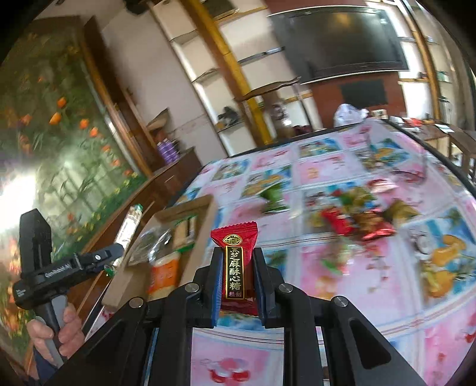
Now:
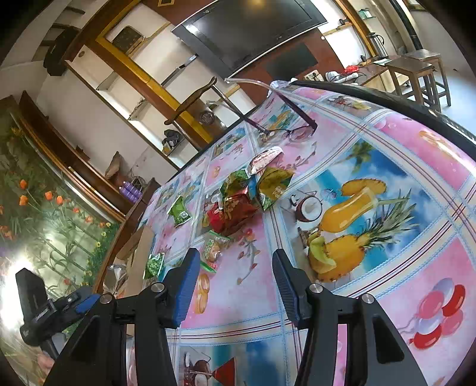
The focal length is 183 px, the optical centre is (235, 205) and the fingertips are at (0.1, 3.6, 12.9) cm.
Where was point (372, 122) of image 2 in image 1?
[462, 198]
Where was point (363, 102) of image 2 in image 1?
[455, 178]
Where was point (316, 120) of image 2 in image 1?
[424, 174]
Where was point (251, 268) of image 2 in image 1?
[382, 280]
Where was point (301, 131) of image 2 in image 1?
[409, 177]
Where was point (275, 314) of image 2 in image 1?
[403, 319]
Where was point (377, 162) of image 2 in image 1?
[463, 229]
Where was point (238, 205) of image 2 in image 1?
[380, 221]
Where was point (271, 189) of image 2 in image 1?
[400, 219]
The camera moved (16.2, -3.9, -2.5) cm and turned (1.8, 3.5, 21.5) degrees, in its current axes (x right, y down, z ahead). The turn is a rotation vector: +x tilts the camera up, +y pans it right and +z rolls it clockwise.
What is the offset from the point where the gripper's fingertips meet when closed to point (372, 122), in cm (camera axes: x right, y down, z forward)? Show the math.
Match in image 1: (462, 198)
Lens distortion: too large to triangulate
Estimated depth: about 15.4 cm
Right of the camera: about 16.2 cm
Down from the camera: about -9.8 cm
From the fingertips = (right, down, depth) - fingertips = (16.2, -9.8, 15.4) - (0.1, 3.6, 12.9) = (16.1, -13.4, 2.5) cm
Is that point where the fingertips would close? no
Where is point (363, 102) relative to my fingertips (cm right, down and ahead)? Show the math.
Match in image 1: (455, 178)
Lens distortion: too large to triangulate
Estimated depth: about 18.4 cm
Right of the camera: about 18.4 cm
Down from the camera: about -14.8 cm
From the fingertips = (right, down, depth) - fingertips = (18.4, -14.8, 18.4) - (0.1, 3.6, 12.9) = (18.3, -18.4, 5.5) cm
Is that point where the fingertips would close? no
